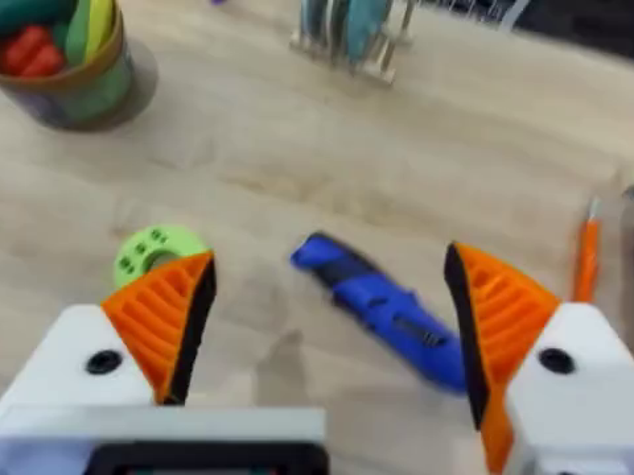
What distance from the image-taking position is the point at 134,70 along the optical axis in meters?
0.505

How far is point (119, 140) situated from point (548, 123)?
477mm

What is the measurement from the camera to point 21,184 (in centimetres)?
48.0

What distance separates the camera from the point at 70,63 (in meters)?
0.432

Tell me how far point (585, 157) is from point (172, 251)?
18.08 inches

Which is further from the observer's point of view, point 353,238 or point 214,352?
point 353,238

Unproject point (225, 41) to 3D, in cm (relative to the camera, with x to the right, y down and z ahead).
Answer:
(-10.6, -22.7, 55.4)

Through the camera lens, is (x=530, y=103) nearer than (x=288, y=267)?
No

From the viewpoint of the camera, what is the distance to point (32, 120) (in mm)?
503

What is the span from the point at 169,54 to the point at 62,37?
0.112 meters

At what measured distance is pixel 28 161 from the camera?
1.603 ft

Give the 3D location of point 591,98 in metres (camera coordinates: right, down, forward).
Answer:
(0.326, -0.166, 0.571)

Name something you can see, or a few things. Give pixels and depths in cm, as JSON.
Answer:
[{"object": "screwdriver", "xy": [587, 261], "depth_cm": 48.7}]

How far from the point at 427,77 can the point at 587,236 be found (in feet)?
0.814

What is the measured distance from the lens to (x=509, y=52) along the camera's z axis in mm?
584

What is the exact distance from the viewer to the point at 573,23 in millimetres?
1918

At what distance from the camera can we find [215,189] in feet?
1.622
